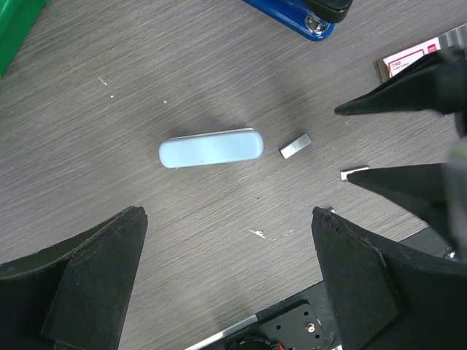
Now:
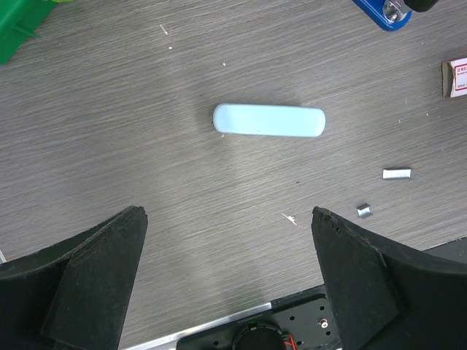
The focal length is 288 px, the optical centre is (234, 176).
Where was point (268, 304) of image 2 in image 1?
[254, 316]
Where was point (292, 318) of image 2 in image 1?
[278, 327]
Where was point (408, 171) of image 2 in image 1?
[366, 169]
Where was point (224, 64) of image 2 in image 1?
[165, 102]
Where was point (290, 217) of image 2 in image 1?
[257, 232]
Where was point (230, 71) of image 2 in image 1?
[172, 107]
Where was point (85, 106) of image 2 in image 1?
[45, 163]
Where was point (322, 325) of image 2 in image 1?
[309, 329]
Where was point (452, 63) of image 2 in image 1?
[385, 60]
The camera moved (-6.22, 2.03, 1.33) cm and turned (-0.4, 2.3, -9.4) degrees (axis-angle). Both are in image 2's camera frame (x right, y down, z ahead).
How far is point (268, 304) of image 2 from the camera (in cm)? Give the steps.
Same point in image 1: (254, 316)
Lens distortion: small
Corrected for the turn = (254, 316) rotated by (0.4, -2.3, 9.4) degrees = (220, 314)
Shift in x = 220 - 268 = -48 px
Pixels from centre = 220 - 234 = -14 px
Depth = (focal length × move right - pixels from centre × move ahead) / shift = (288 × (-6.22) - (-14) × 1.33) / (-48) = (-1791.36 - (-18.62)) / (-48) = -1772.74 / (-48) = 36.9 cm
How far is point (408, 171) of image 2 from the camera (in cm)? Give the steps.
Same point in image 1: (366, 169)
Lens distortion: small
Corrected for the turn = (366, 169) rotated by (0.4, -2.3, 9.4) degrees = (352, 187)
Shift in x = 352 - 408 = -56 px
Pixels from centre = 352 - 234 = 118 px
Depth = (focal length × move right - pixels from centre × move ahead) / shift = (288 × (-6.22) - 118 × 1.33) / (-56) = (-1791.36 - 156.94) / (-56) = -1948.3 / (-56) = 34.8 cm
